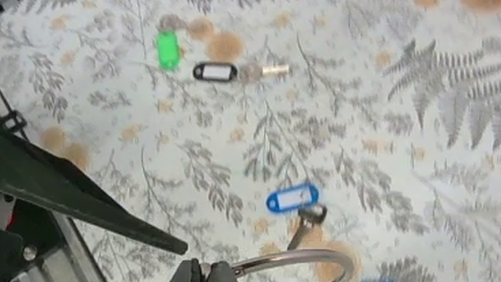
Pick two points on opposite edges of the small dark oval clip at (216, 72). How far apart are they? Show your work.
Actual size ~ 4.8 cm
Endpoints: (192, 72), (237, 72)
Size in the image = 237 - 192 = 45 px
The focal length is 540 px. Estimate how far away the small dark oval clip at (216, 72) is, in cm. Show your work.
Distance = focal length * actual size / size in the image = 540 * 4.8 / 45 = 57.6 cm
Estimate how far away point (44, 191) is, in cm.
17.8
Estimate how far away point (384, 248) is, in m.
0.46
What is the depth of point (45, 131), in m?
0.59
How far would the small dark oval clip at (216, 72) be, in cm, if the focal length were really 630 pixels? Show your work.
Distance = focal length * actual size / size in the image = 630 * 4.8 / 45 = 67.2 cm
